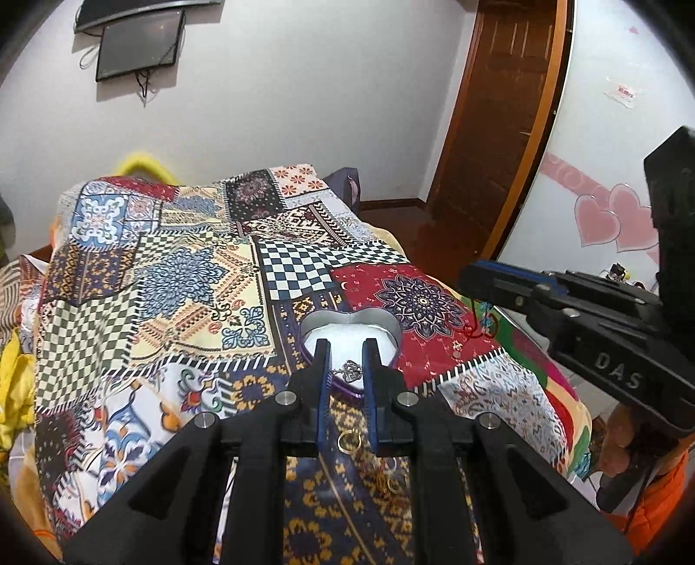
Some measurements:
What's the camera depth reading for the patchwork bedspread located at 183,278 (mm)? 289
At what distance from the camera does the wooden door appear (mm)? 1386
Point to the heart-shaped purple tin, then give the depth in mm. 393,337, 257 millimetres
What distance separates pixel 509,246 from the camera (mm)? 1067
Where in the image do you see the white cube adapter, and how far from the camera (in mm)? not in view
